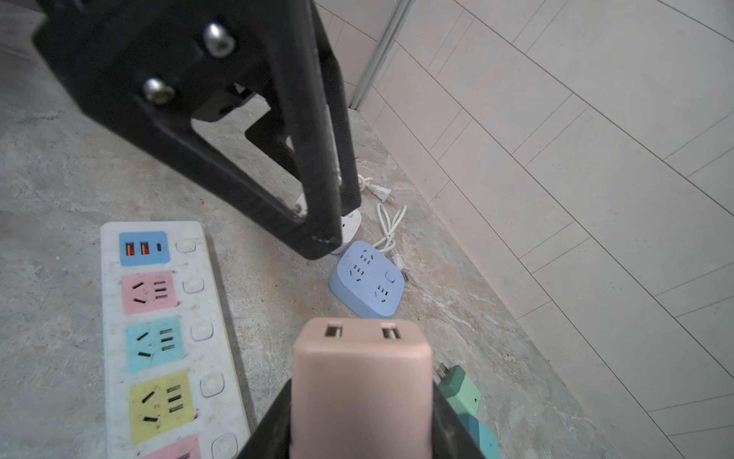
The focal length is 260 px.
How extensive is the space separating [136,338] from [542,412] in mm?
563

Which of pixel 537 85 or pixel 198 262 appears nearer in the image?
pixel 198 262

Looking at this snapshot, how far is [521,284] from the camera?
57.0 centimetres

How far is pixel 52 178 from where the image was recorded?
10.08 inches

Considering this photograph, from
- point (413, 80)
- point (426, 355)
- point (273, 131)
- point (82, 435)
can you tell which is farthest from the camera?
point (413, 80)

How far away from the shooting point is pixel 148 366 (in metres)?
0.186

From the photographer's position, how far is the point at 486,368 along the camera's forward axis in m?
0.416

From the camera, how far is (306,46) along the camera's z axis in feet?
0.222

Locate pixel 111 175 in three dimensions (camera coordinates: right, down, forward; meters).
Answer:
(-0.271, -0.076, 0.288)

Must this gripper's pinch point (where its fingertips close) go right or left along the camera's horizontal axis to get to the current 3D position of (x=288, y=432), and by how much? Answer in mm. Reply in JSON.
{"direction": "left", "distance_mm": 18}

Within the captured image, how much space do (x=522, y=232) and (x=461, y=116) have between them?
29.4cm

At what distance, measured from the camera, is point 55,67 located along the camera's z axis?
0.065 m

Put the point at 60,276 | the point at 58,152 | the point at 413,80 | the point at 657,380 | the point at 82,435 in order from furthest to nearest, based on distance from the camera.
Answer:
the point at 413,80
the point at 657,380
the point at 58,152
the point at 60,276
the point at 82,435

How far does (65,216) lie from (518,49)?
762mm

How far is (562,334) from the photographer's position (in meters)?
0.526

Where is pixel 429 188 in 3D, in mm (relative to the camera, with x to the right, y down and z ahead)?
(206, -148, 706)

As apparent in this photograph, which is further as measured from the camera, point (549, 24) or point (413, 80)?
point (413, 80)

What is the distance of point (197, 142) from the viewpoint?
80 millimetres

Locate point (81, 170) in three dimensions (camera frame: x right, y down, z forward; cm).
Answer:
(-29.0, -7.7, 27.4)

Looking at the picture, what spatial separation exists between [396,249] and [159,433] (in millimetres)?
355

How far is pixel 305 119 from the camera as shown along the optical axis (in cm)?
7.5

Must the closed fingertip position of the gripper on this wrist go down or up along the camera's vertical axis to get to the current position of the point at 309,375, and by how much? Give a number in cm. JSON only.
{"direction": "up", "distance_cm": 1.8}

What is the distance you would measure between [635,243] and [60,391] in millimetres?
742

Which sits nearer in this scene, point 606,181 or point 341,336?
point 341,336

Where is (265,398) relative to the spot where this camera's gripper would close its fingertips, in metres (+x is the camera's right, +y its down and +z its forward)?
(-0.080, 0.080, 0.144)

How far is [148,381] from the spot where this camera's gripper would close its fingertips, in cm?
17.3

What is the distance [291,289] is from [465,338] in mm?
301
